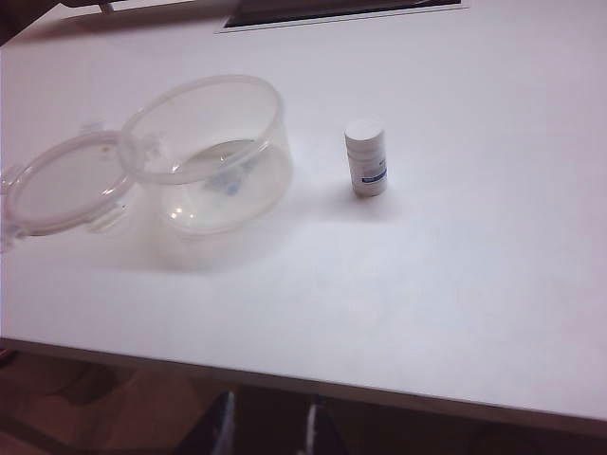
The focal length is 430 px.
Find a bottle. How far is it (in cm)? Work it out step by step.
Location: (365, 132)
Opposite edges: (363, 118), (369, 195)
Size in pixels = sqrt((369 - 363)**2 + (195 - 118)**2) = 77 px
True size ~ 6.8 cm
Depth = focal length * true size / size in pixels = 430 * 6.8 / 77 = 38.0 cm
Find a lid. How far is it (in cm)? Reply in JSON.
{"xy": [74, 182], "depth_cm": 49.1}
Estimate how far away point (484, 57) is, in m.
0.505
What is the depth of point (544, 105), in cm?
42.7
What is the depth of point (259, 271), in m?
0.355
